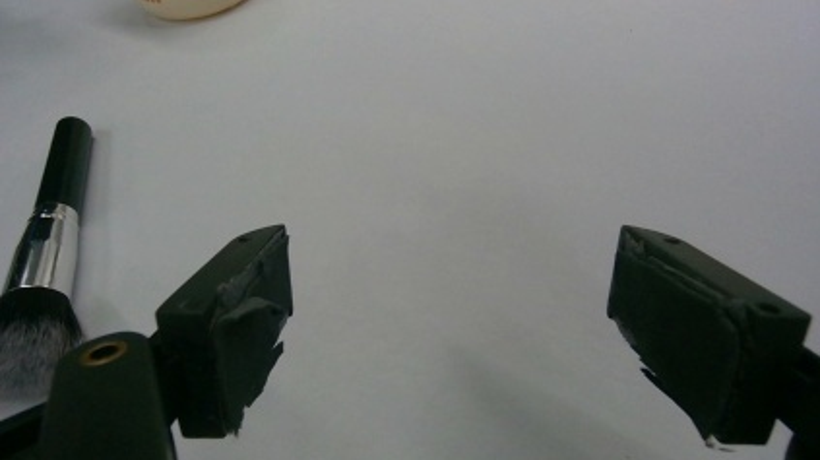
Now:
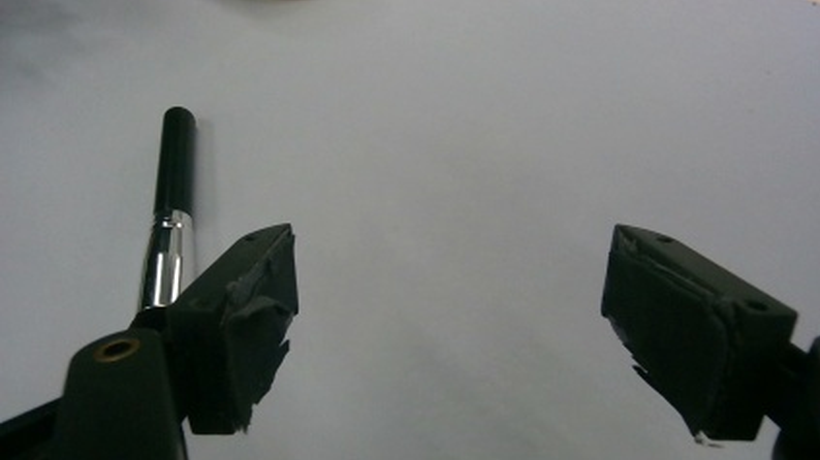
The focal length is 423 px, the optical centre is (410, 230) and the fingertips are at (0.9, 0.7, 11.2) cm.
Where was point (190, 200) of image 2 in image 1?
[80, 199]
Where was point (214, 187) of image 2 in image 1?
[107, 186]
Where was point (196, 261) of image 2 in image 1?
[79, 252]
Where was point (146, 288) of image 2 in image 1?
[14, 271]
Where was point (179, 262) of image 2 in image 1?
[56, 251]
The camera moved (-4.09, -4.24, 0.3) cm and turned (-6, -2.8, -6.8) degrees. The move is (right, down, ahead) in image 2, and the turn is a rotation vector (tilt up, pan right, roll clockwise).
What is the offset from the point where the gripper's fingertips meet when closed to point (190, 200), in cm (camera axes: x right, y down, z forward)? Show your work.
In image 1: (80, 199)
Lens distortion: small
Corrected for the turn = (80, 199) rotated by (6, 2.8, 6.8) degrees = (115, 119)
Parallax in y = 119 - 200 = -81 px
Pixels from centre = 119 - 230 = -111 px
Depth = (focal length * move down - pixels from centre * move ahead) / parallax = (423 * (-4.24) - (-111) * 0.3) / (-81) = (-1793.52 - (-33.3)) / (-81) = -1760.22 / (-81) = 21.7 cm
Right of the camera = (x - centre x) * depth / focal length = (190 - 410) * 21.7 / 423 = -11.3 cm
Down from the camera = (y - centre y) * depth / focal length = (200 - 230) * 21.7 / 423 = -1.5 cm
Offset = (right, down, depth) - fingertips = (-11.3, -1.5, 21.7) - (0.9, 0.7, 11.2) = (-12.2, -2.2, 10.5) cm
Is that point where the fingertips would close? no
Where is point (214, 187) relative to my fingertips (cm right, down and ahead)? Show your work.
In image 1: (107, 186)
Lens distortion: small
Corrected for the turn = (107, 186) rotated by (6, 2.8, 6.8) degrees = (141, 109)
Parallax in y = 109 - 187 = -78 px
Pixels from centre = 109 - 230 = -121 px
Depth = (focal length * move down - pixels from centre * move ahead) / parallax = (423 * (-4.24) - (-121) * 0.3) / (-78) = (-1793.52 - (-36.3)) / (-78) = -1757.22 / (-78) = 22.5 cm
Right of the camera = (x - centre x) * depth / focal length = (214 - 410) * 22.5 / 423 = -10.4 cm
Down from the camera = (y - centre y) * depth / focal length = (187 - 230) * 22.5 / 423 = -2.3 cm
Offset = (right, down, depth) - fingertips = (-10.4, -2.3, 22.5) - (0.9, 0.7, 11.2) = (-11.3, -3.0, 11.3) cm
Is that point where the fingertips would close? no
